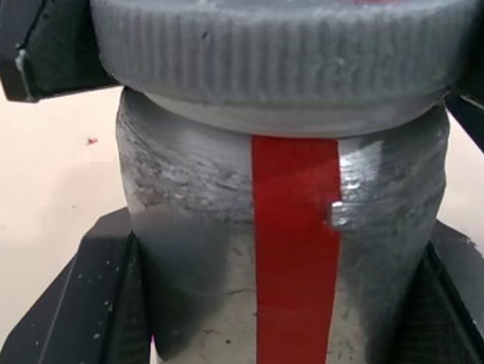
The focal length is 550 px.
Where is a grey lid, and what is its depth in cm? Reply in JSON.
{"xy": [253, 31], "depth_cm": 5.3}
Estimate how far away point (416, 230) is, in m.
0.068
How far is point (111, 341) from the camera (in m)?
0.063
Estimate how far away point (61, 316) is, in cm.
6.5
